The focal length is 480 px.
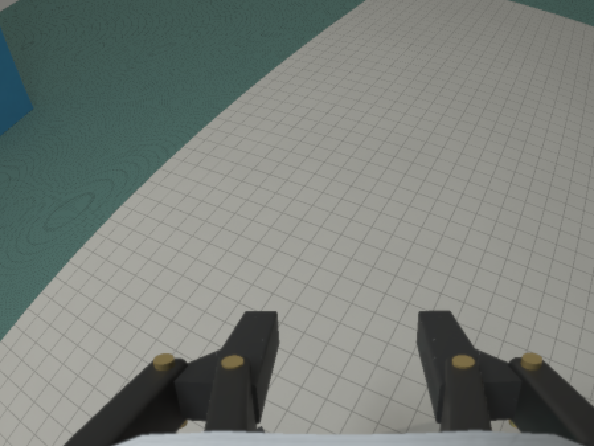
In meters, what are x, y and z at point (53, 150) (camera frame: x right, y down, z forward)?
(-1.056, -0.331, 1.918)

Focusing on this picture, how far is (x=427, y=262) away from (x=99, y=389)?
19.4cm

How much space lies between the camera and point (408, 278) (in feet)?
0.86

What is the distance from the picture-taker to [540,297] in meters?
0.24

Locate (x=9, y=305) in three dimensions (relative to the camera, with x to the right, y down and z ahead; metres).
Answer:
(-0.934, 0.238, 1.368)

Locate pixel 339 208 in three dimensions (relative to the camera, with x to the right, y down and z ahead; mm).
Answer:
(26, -9, 303)

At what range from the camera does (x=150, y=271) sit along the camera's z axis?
281 mm

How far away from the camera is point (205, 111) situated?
1.97m

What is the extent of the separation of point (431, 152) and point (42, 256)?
151.5 centimetres

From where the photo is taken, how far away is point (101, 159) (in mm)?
1822

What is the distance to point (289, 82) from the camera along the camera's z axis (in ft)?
1.36

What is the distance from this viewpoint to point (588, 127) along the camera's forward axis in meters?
0.35

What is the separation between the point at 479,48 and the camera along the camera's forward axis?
44.9 centimetres

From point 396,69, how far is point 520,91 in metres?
0.11

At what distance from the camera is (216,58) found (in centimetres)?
230.0
